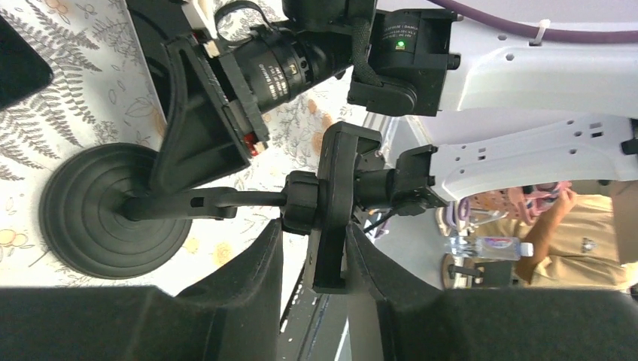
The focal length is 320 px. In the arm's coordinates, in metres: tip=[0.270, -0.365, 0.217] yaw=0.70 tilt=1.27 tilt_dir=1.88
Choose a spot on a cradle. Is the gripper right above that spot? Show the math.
Cradle: pixel (335, 188)
Where the gripper would land: (315, 224)
Gap right in the image ~ -0.004 m
Gap up in the image ~ 0.014 m
Image right, in the arm's axes = (cos(yaw), sin(yaw)) = (cos(0.70), sin(0.70)) = (0.765, 0.644)
Image up, in the arm's axes = (-sin(yaw), cos(yaw)) = (-0.644, 0.765)
Move = gap right * image right + gap up * image up = -0.004 * (0.765, 0.644) + 0.014 * (-0.644, 0.765) = (-0.012, 0.008) m
Goal = tip + move = (0.270, -0.365) + (-0.012, 0.008) = (0.258, -0.357) m
Distance to move = sqrt((-0.012)**2 + 0.008**2) = 0.014 m
Lined up (within 0.02 m)? 0.014 < 0.02, so yes
